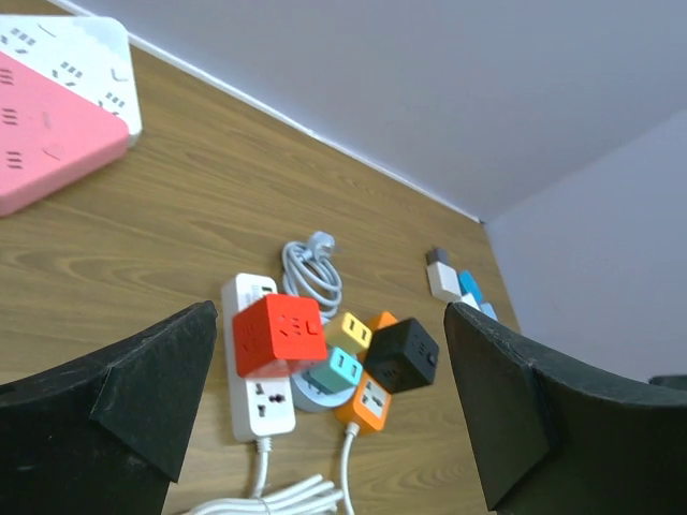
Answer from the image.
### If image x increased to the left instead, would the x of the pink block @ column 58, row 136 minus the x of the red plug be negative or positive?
positive

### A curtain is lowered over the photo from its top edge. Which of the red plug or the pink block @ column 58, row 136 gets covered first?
the pink block

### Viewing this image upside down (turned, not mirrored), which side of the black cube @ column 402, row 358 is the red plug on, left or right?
right

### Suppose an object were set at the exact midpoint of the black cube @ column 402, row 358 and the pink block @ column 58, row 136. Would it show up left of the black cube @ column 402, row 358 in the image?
yes

